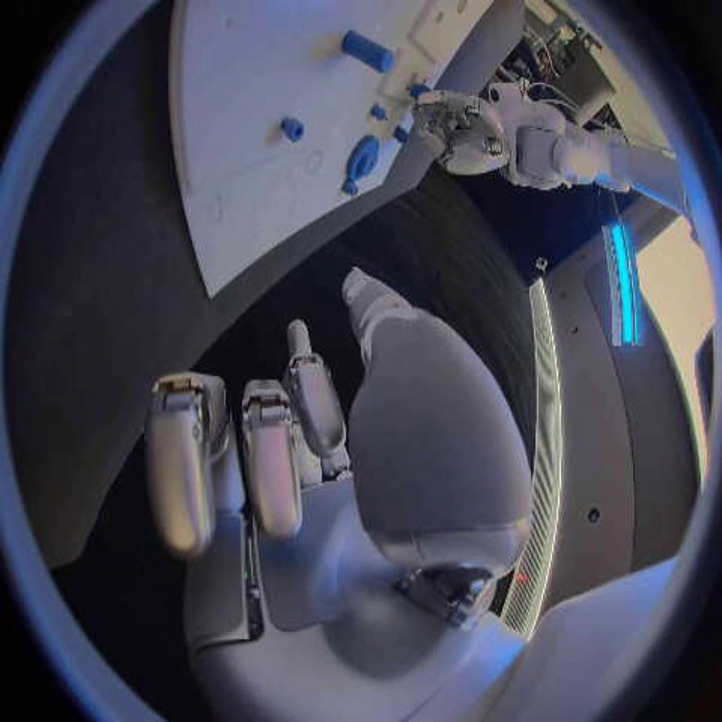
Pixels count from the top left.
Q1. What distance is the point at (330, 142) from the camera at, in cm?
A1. Roughly 17.4 cm from the viewpoint.

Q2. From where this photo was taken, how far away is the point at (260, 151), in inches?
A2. Maybe 4.5 in.

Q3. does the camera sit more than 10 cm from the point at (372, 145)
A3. yep

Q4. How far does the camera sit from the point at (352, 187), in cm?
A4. Somewhere near 26.6 cm.

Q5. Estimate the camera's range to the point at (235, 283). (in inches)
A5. Roughly 8.7 in.

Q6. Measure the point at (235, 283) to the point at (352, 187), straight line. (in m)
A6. roughly 0.204 m

